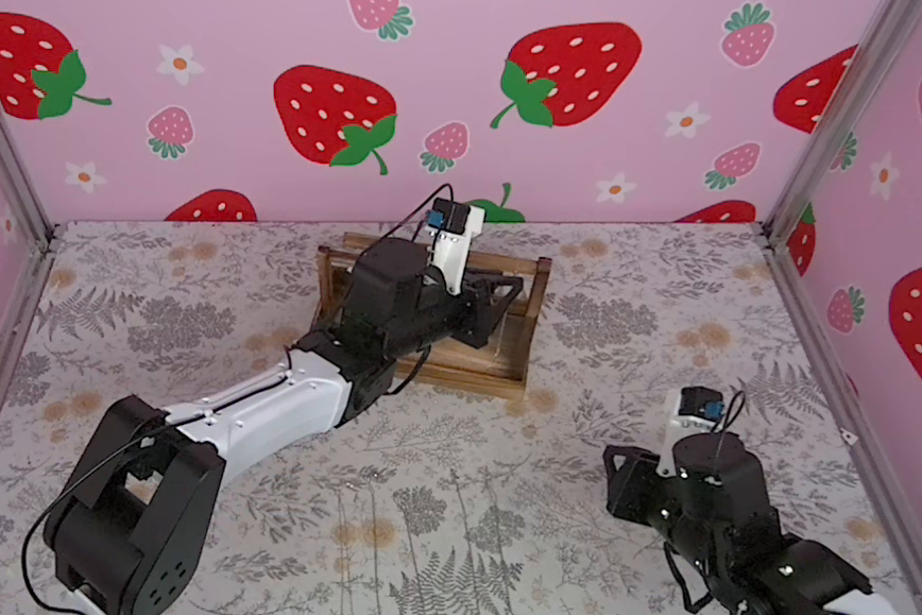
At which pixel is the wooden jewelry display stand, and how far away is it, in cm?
(501, 366), 105.1 cm
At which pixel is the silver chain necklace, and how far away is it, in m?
(343, 492), 0.958 m
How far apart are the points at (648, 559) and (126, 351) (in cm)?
73.0
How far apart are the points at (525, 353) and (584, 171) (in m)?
0.322
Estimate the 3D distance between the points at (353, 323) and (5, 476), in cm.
54.2
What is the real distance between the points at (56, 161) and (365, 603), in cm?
78.6
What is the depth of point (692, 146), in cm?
116.2
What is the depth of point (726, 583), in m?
0.613
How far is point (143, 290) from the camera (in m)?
1.162
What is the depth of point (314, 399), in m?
0.635
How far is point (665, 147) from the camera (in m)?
1.167
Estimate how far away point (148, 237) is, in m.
1.236
